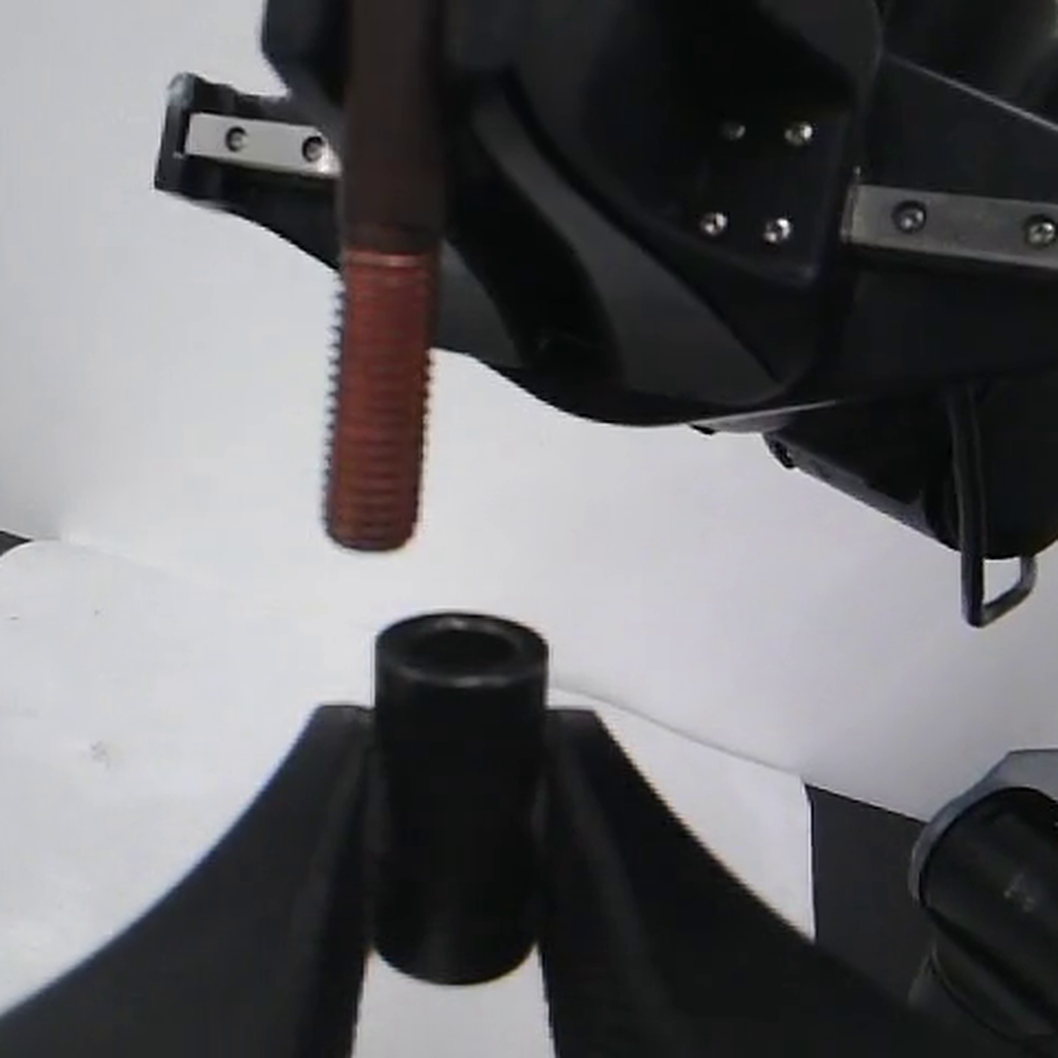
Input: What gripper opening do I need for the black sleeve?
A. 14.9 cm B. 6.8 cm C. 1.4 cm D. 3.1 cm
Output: C
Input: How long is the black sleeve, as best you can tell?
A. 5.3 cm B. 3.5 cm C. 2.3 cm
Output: B
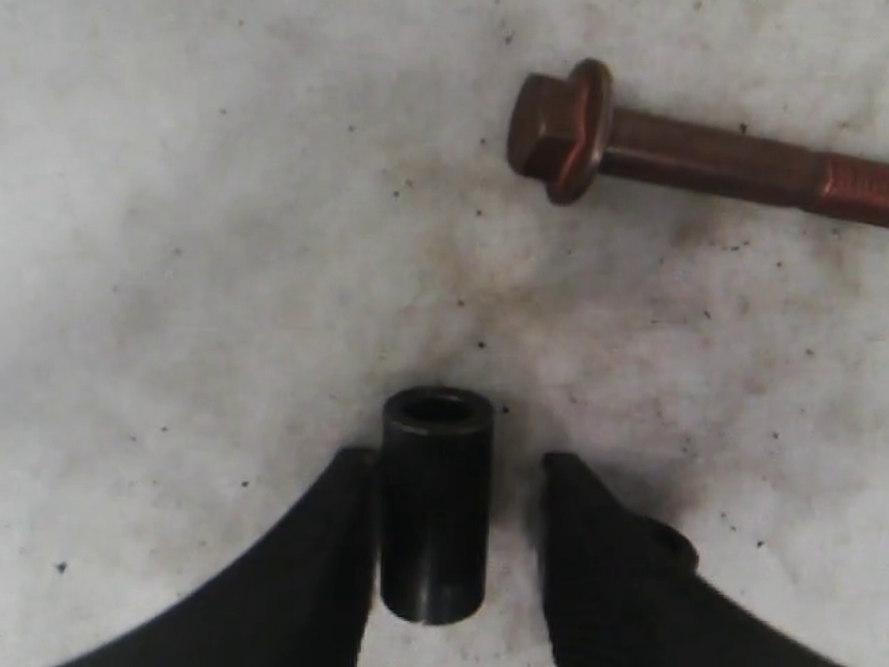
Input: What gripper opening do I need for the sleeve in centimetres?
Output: 1.7 cm
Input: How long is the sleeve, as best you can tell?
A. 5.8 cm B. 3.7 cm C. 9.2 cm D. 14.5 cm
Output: B
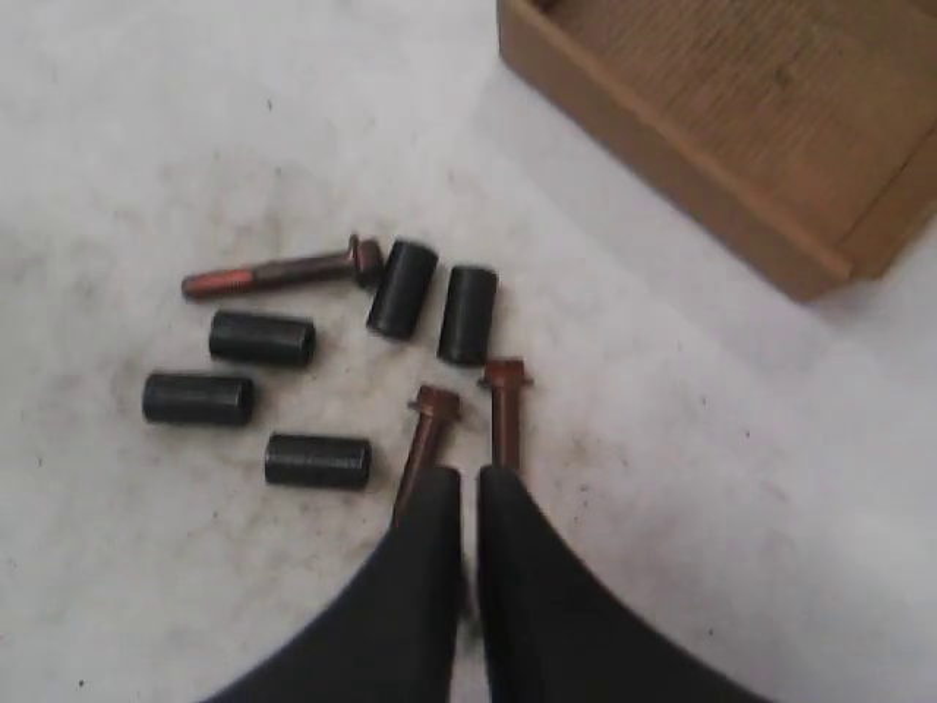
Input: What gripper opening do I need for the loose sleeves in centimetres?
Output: 1.8 cm
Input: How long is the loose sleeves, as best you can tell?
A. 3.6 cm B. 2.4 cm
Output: A
